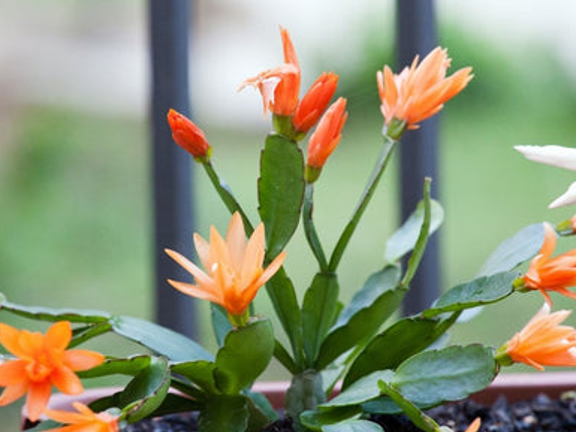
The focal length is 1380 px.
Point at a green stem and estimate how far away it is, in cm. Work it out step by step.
Pixel: (362, 202)
Opposite edges: (329, 271), (392, 139)
Apparent span = √((392 - 329)² + (271 - 139)²) = 146 px
Physical span ≈ 6.5 cm
Distance from the camera = focal length · physical span / apparent span = 1380 · 6.5 / 146 = 61.4 cm
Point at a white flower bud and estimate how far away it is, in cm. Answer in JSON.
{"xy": [566, 156], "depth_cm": 60.3}
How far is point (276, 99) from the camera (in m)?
0.586
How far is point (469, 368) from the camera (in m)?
0.567
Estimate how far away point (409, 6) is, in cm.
73.5
